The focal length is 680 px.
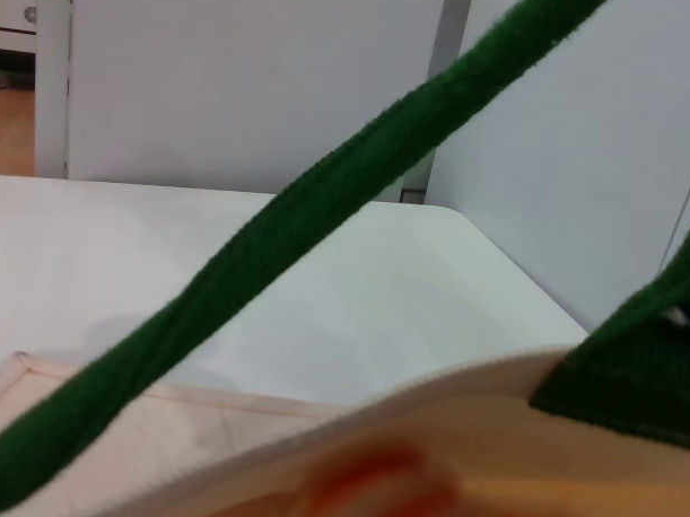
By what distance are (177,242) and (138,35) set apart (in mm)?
219

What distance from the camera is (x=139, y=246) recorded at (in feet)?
1.83

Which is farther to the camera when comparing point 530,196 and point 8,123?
point 8,123

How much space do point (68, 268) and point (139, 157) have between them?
0.742ft

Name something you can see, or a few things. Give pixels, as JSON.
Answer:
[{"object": "bread", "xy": [375, 492]}, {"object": "handle", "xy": [320, 222]}]

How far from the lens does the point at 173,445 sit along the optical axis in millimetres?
356

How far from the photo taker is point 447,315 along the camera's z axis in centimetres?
53.6

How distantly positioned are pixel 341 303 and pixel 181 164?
29.3 centimetres

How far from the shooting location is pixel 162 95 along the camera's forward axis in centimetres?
68.6

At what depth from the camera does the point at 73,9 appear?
0.62 m

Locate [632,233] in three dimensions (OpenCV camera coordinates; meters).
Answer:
(0.219, -0.019, 0.523)

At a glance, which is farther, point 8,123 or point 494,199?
point 8,123

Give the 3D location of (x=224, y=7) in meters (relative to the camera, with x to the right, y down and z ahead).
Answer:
(-0.117, -0.245, 0.670)

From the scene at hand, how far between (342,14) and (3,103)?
2.34 m

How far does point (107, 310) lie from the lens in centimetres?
46.0

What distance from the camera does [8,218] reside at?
22.27 inches

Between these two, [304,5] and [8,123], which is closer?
[304,5]

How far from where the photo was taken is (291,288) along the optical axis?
1.738ft
